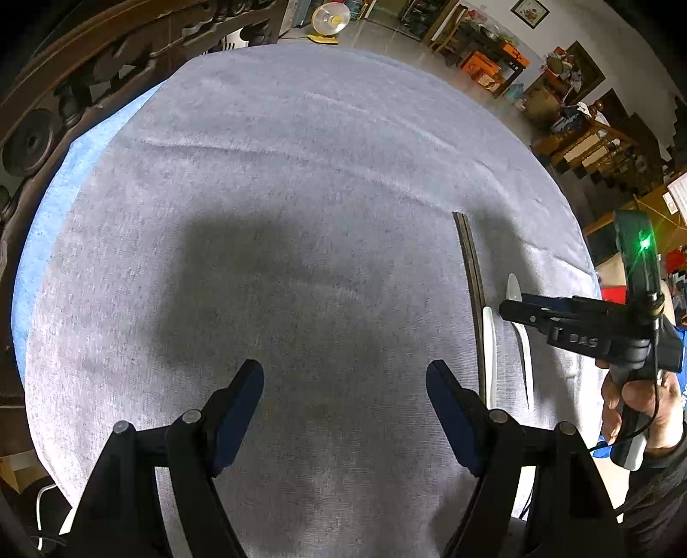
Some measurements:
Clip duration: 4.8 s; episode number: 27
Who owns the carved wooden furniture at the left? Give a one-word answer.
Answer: Unknown
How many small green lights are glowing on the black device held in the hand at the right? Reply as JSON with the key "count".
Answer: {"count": 1}
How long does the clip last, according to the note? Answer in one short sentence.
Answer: The clip lasts 4.8 s.
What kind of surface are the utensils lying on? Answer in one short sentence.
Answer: They are lying on a surface covered with a grey cloth.
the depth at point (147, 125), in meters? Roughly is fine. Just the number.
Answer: 0.15
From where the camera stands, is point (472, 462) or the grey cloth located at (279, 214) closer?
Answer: point (472, 462)
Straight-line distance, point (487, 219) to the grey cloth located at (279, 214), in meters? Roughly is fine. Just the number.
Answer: 0.22
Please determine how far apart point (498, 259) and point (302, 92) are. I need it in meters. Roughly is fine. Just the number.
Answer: 0.27
